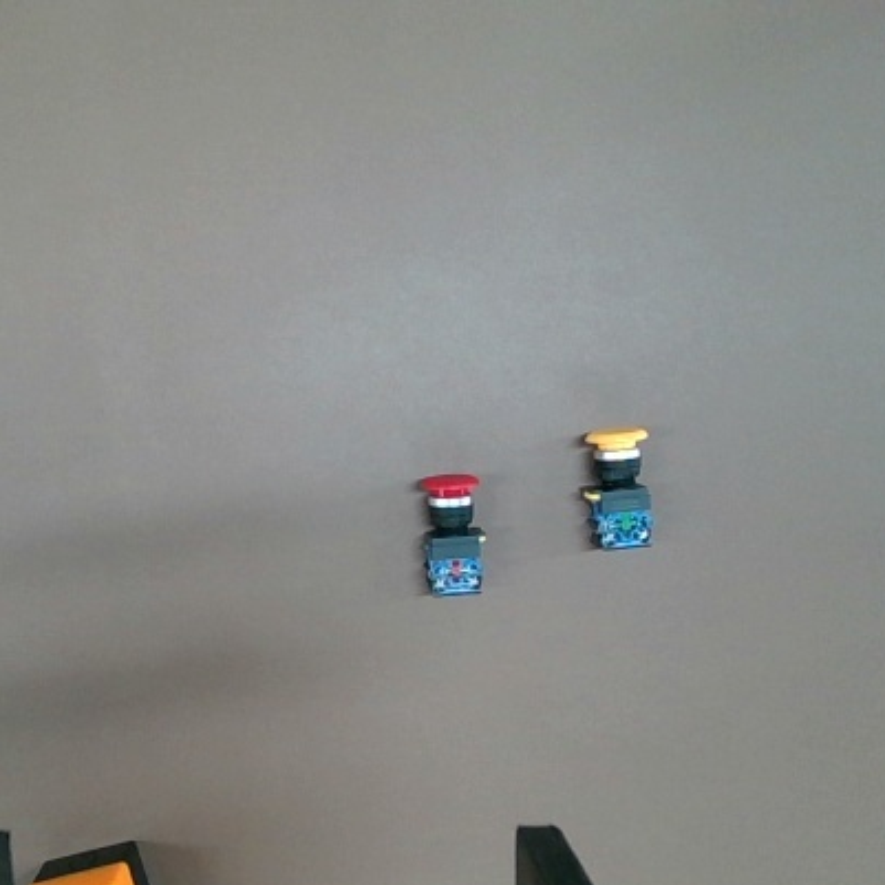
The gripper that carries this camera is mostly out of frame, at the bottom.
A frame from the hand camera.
In the gripper frame, how far must I translate up or down so I'm aligned with the red-capped button? Tell me briefly.
Looks like 1.7 inches up.
Estimate how much forward motion is left before the fingertips draw even with the red-capped button. Tell me briefly.
Roughly 15.5 inches ahead of the tips.
Say whether the red-capped button is left of the gripper. Return a boolean.
false
